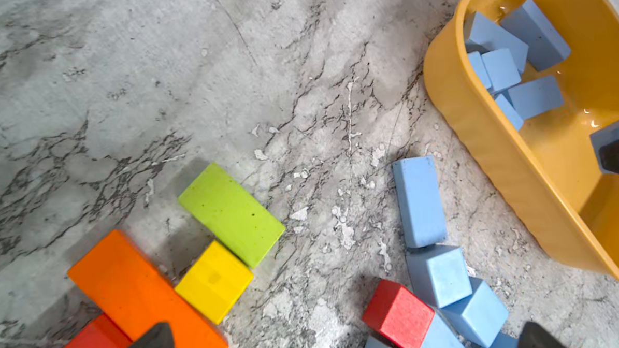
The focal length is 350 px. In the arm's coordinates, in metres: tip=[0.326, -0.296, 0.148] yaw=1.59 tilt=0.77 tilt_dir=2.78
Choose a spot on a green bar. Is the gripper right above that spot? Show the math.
Green bar: at (216, 199)
Spot straight below the gripper: (266, 278)
Gap right in the picture ~ -0.033 m
Gap up in the picture ~ 0.044 m
Picture right, in the arm's axes = (cos(yaw), sin(yaw)) = (cos(1.59), sin(1.59)) = (-0.019, 1.000)
Picture up, in the arm's axes = (-sin(yaw), cos(yaw)) = (-1.000, -0.019)
Move = gap right * picture right + gap up * picture up = -0.033 * (-0.019, 1.000) + 0.044 * (-1.000, -0.019) = (-0.043, -0.034) m
Target = tip + move = (0.326, -0.296) + (-0.043, -0.034) = (0.283, -0.330) m
Distance to move = sqrt((-0.043)**2 + (-0.034)**2) = 0.055 m
Lined up (within 0.02 m)? 0.055 >= 0.02, so no
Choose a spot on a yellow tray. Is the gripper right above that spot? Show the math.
Yellow tray: at (606, 223)
Spot straight below the gripper: (266, 278)
Gap right in the picture ~ 0.291 m
Gap up in the picture ~ 0.032 m
Picture right, in the arm's axes = (cos(yaw), sin(yaw)) = (cos(1.59), sin(1.59)) = (-0.019, 1.000)
Picture up, in the arm's axes = (-sin(yaw), cos(yaw)) = (-1.000, -0.019)
Move = gap right * picture right + gap up * picture up = 0.291 * (-0.019, 1.000) + 0.032 * (-1.000, -0.019) = (-0.038, 0.290) m
Target = tip + move = (0.326, -0.296) + (-0.038, 0.290) = (0.288, -0.006) m
Distance to move = sqrt((-0.038)**2 + 0.290**2) = 0.292 m
Lined up (within 0.02 m)? 0.292 >= 0.02, so no
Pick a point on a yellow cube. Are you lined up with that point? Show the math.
Yellow cube: at (216, 281)
Spot straight below the gripper: (266, 278)
Gap right in the picture ~ -0.030 m
Gap up in the picture ~ 0.003 m
Picture right, in the arm's axes = (cos(yaw), sin(yaw)) = (cos(1.59), sin(1.59)) = (-0.019, 1.000)
Picture up, in the arm's axes = (-sin(yaw), cos(yaw)) = (-1.000, -0.019)
Move = gap right * picture right + gap up * picture up = -0.030 * (-0.019, 1.000) + 0.003 * (-1.000, -0.019) = (-0.002, -0.030) m
Target = tip + move = (0.326, -0.296) + (-0.002, -0.030) = (0.324, -0.326) m
Distance to move = sqrt((-0.002)**2 + (-0.030)**2) = 0.030 m
Lined up (within 0.02 m)? 0.030 >= 0.02, so no
